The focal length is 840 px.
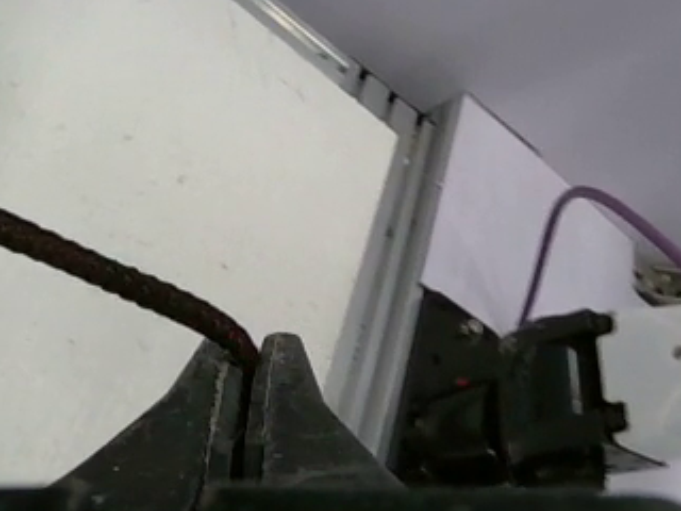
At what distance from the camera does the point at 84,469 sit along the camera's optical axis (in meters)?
0.08

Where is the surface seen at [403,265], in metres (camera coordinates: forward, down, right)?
(0.581, 0.007, 0.043)

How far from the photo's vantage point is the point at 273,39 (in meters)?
0.56

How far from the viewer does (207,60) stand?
515 mm

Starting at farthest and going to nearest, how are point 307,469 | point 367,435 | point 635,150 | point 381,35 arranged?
point 635,150, point 381,35, point 367,435, point 307,469

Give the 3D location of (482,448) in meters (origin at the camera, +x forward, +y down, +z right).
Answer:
(0.466, 0.106, 0.077)

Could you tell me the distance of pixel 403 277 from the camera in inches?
22.52

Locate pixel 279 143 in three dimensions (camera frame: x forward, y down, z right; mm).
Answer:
(529, -71, -39)

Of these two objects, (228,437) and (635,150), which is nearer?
(228,437)

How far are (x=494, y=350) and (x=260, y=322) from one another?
0.629ft

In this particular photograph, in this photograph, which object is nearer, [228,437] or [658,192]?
[228,437]

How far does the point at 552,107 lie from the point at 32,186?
42.1 centimetres

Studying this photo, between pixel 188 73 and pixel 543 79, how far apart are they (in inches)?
11.39

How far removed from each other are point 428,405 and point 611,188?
31.5 centimetres

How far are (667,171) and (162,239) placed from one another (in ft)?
1.46

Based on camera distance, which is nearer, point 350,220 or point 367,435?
point 367,435

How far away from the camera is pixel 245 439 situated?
9.4cm

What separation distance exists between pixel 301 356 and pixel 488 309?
1.597 ft

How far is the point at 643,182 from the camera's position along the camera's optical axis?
715 millimetres

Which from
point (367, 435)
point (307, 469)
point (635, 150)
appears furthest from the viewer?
point (635, 150)

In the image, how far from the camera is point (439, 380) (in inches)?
21.14

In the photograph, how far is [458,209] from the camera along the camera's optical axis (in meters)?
0.62

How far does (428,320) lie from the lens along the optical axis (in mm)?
552
